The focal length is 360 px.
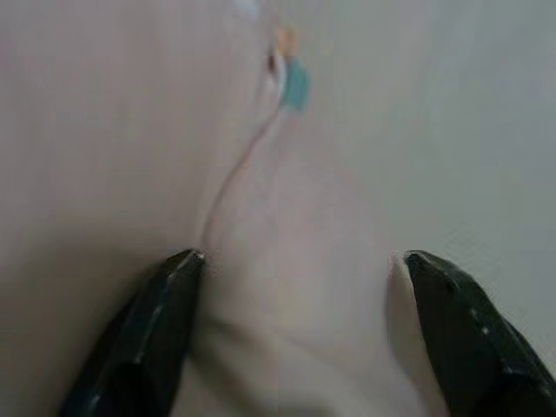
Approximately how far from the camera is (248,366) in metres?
0.092

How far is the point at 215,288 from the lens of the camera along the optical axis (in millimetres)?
98

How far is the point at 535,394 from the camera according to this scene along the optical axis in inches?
2.59

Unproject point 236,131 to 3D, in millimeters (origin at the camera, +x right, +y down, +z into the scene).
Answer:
(-11, -21, 95)

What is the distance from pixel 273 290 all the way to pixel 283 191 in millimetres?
30

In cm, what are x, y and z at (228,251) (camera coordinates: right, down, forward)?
(-1.4, 1.2, 9.8)

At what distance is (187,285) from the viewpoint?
89 mm

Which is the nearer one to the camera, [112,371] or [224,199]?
[112,371]

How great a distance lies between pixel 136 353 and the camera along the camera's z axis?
66mm

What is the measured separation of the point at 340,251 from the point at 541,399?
0.055m

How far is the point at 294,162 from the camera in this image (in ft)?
0.362

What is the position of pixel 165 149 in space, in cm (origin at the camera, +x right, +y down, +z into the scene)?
(-3.1, -1.6, 9.5)

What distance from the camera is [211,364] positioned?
90 mm

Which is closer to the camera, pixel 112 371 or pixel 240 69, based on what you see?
pixel 112 371

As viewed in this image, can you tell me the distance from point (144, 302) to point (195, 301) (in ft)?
0.074

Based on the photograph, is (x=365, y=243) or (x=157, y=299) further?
(x=365, y=243)

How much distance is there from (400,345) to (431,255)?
28 millimetres

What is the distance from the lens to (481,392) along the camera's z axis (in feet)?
0.251

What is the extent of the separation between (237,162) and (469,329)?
0.223 feet

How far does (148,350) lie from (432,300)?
2.82 inches

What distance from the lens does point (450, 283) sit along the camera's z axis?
0.276ft
